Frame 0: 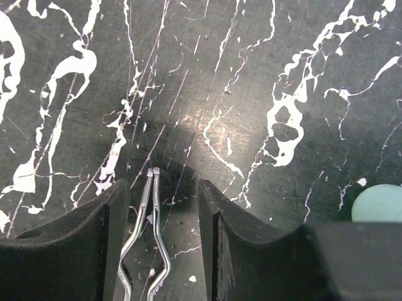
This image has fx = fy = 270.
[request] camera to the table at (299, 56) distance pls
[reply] Its depth is about 6.6 in.
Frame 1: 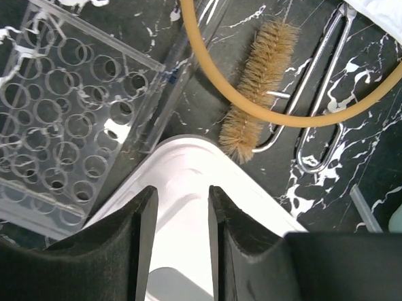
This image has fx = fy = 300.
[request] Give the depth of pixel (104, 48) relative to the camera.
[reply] Pixel (104, 48) sits about 7.6 in away.
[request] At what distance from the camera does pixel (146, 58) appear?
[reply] 7.8 in or so.
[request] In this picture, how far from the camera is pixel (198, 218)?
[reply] 8.7 in or so.
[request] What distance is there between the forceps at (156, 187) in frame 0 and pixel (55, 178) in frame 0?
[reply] roughly 2.4 in
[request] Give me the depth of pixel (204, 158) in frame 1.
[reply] I'd say 8.2 in.
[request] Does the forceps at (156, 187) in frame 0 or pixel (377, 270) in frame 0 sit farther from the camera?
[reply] My answer is the forceps at (156, 187) in frame 0.
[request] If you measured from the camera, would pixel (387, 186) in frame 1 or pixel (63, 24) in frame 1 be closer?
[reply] Should be pixel (63, 24) in frame 1.
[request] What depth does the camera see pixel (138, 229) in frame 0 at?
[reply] I'd say 6.5 in.
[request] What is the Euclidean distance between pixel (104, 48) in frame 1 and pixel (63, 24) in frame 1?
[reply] Looks like 1.1 in.
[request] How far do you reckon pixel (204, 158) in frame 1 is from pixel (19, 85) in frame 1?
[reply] approx 5.3 in
